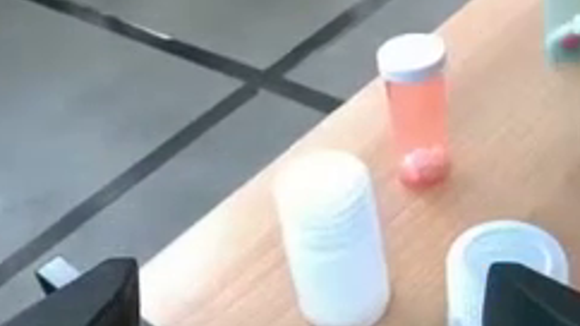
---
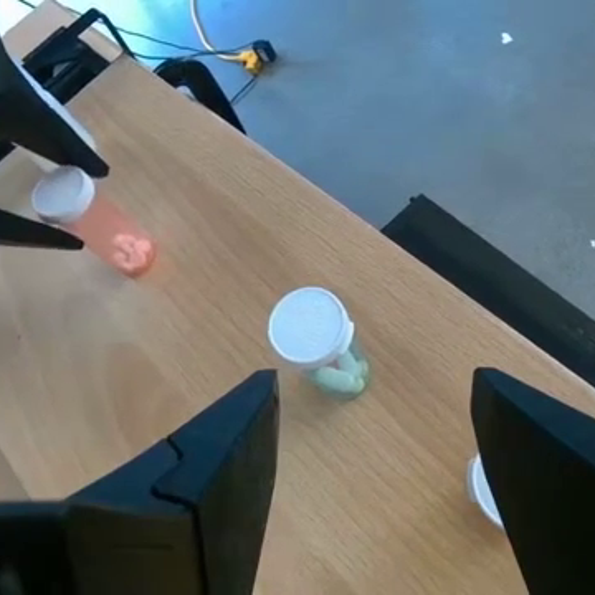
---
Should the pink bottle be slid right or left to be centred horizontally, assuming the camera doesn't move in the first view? left
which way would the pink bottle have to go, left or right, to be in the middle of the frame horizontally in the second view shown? right
